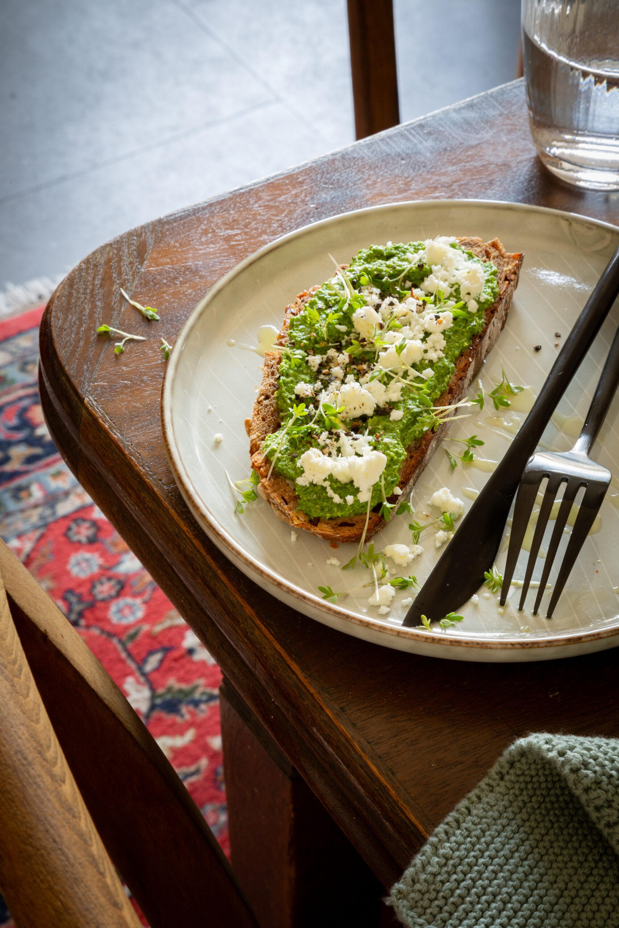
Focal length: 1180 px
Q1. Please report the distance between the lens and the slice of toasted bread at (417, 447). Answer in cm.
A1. Its depth is about 50.5 cm.

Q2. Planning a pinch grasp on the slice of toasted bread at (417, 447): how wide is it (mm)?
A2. I'd estimate 90 mm.

